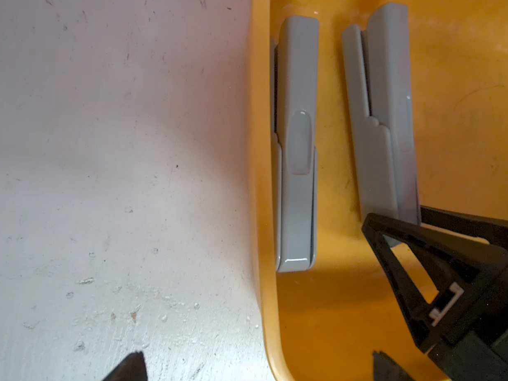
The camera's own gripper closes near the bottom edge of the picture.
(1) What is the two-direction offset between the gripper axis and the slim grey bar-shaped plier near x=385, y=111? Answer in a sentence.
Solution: The in-plane displacement between the gripper axis and the slim grey bar-shaped plier near x=385, y=111 amounts to 8.4 centimeters to the right and 6.2 centimeters up.
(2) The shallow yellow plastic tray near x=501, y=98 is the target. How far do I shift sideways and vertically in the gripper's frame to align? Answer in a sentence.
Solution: The sideways and vertical offset from the gripper's axis to the shallow yellow plastic tray near x=501, y=98 is 22.3 centimeters to the right and 6.2 centimeters up.
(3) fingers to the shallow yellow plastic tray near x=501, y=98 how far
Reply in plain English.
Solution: Straight-line range from the fingertips to the shallow yellow plastic tray near x=501, y=98: 30.8 centimeters.
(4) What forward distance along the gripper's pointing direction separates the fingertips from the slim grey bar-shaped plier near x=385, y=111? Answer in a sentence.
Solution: The approach-axis offset between the TCP and the slim grey bar-shaped plier near x=385, y=111 is 12.3 centimeters.
